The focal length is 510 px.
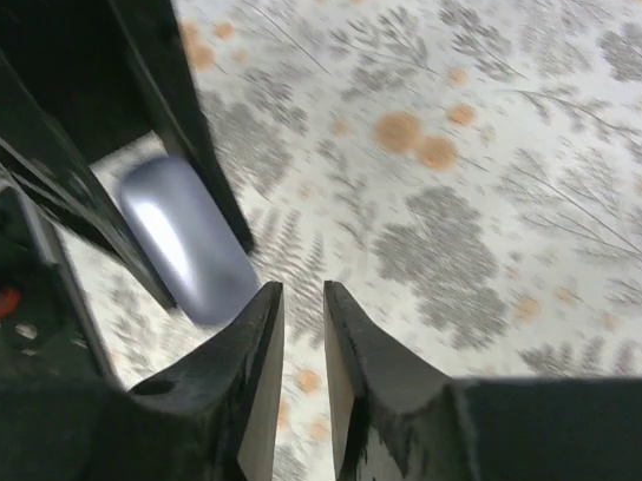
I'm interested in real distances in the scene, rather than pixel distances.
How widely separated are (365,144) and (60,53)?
11.69 inches

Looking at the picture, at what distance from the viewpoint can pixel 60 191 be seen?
15.9 cm

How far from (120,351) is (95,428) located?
0.464 meters

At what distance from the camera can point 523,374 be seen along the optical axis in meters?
0.359

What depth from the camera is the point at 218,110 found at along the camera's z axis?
0.497 m

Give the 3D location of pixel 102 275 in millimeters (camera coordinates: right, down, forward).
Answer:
(-212, 34, 488)

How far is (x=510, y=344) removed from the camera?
36.6cm

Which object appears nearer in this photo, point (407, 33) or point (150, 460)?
point (150, 460)

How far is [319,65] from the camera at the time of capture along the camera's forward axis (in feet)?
1.560

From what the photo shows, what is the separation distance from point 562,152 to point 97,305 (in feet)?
1.399

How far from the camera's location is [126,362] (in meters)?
0.454

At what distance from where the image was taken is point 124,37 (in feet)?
0.529

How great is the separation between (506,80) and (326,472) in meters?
0.339

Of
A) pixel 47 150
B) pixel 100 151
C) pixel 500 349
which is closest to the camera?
pixel 47 150

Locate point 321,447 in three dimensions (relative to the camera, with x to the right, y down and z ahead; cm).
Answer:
(0.0, 15.6, 38.6)

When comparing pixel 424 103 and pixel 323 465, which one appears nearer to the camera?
pixel 323 465

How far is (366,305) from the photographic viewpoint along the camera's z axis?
404mm

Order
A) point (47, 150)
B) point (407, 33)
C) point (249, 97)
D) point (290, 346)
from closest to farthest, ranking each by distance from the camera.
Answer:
point (47, 150) < point (290, 346) < point (407, 33) < point (249, 97)

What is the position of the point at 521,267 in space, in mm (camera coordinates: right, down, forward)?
(146, 19, 377)

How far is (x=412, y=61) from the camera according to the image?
0.447 meters

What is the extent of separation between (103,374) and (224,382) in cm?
43.6

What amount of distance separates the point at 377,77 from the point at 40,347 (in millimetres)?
407
